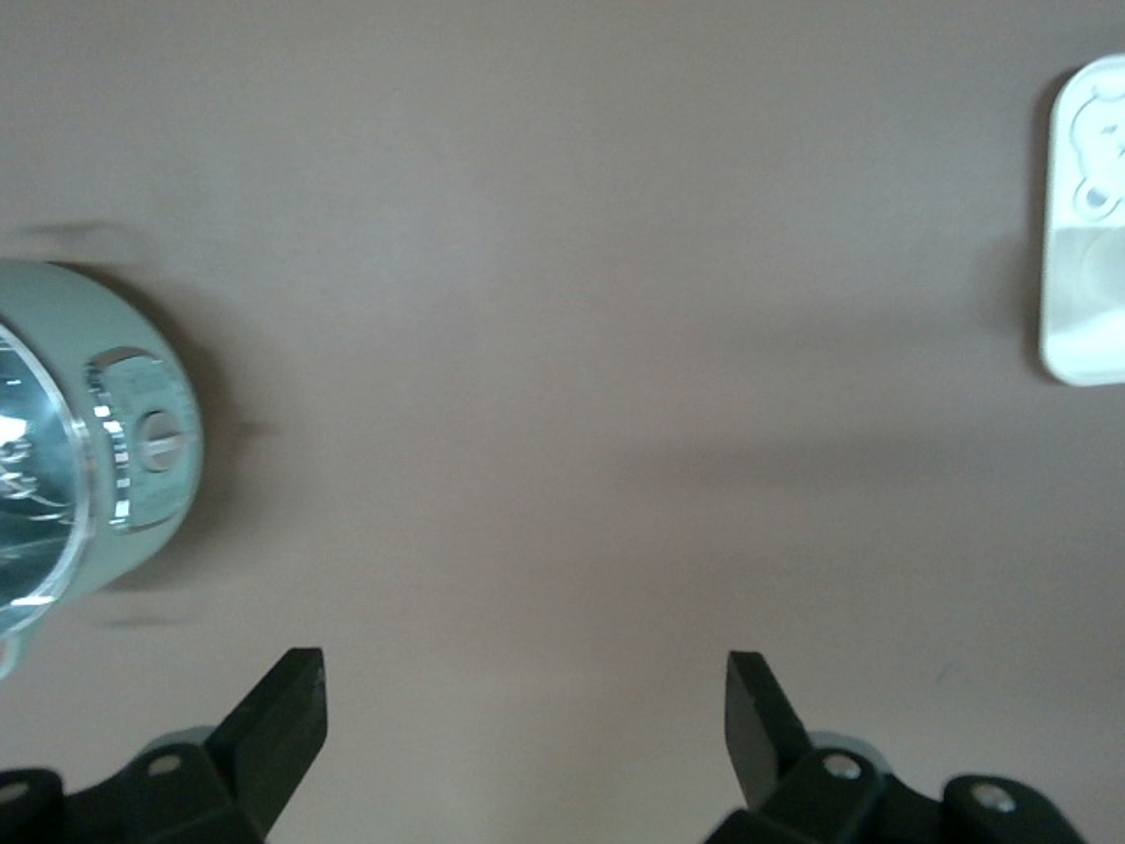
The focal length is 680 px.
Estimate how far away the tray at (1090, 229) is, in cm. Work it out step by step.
Actual size: about 21.7 cm
Opposite edges: (1081, 67), (1081, 385)
Size in pixels = 385 - 67 = 318 px
Depth = focal length * actual size / size in pixels = 680 * 21.7 / 318 = 46.4 cm
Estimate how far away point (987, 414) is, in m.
0.514
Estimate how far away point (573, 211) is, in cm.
49.3
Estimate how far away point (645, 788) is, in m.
0.588
